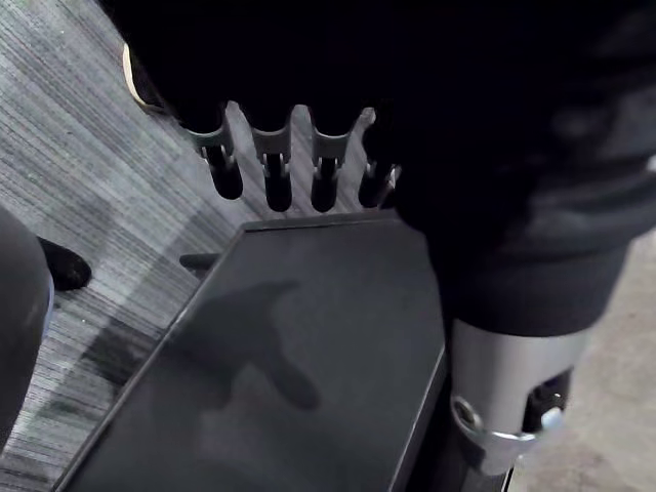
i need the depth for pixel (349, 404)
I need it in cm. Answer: 17.1cm.
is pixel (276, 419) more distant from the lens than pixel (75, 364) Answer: No.
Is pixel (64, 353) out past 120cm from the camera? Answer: No.
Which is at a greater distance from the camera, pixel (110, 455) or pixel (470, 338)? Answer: Pixel (110, 455).
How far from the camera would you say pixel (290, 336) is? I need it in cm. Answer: 23.2cm.
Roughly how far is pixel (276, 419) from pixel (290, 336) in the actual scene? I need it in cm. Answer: 5.7cm.
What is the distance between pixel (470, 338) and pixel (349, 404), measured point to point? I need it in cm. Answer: 12.5cm.
